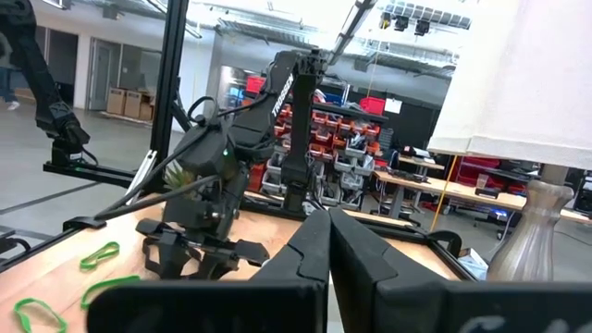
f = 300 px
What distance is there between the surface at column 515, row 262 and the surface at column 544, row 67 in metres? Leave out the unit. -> 0.20
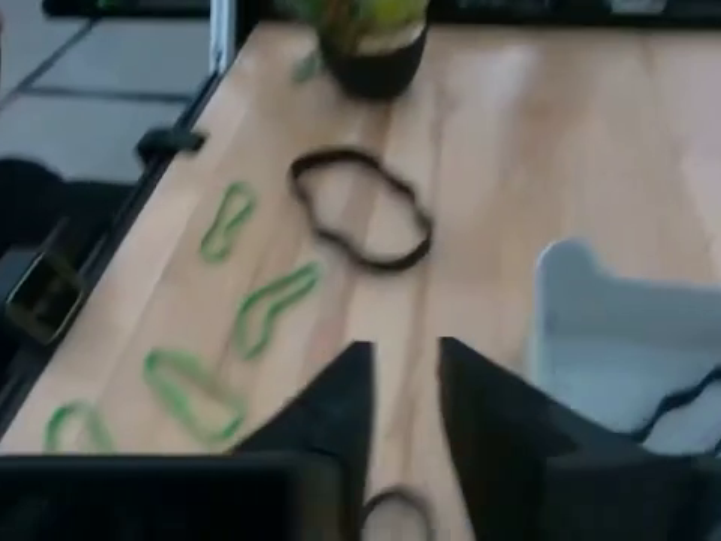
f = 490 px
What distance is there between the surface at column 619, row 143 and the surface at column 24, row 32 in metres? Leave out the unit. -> 3.09
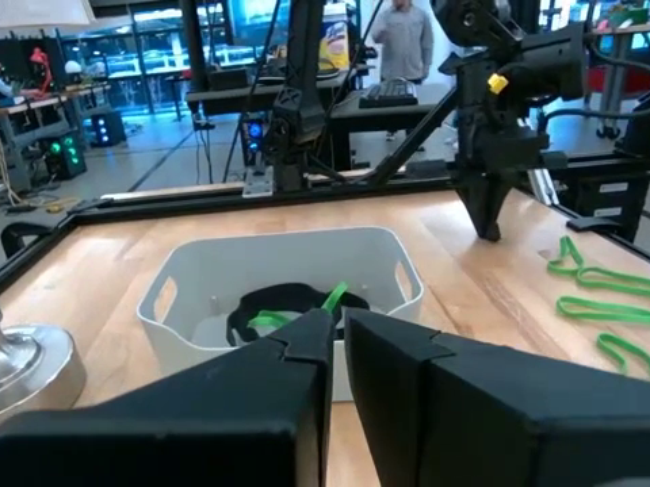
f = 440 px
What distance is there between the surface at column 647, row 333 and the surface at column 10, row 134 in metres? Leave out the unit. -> 4.26
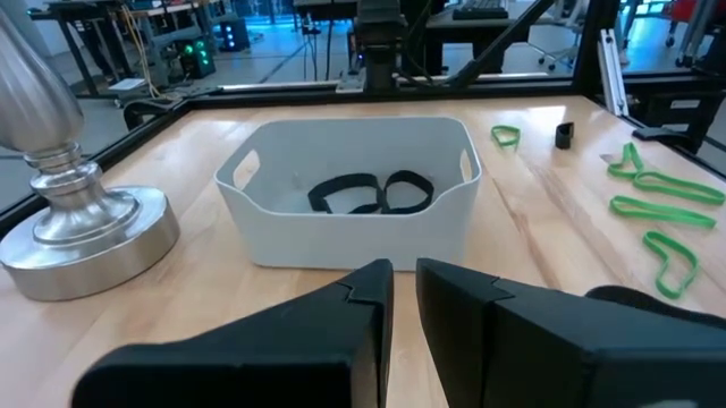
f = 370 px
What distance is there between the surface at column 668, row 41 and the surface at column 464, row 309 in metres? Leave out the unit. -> 4.51
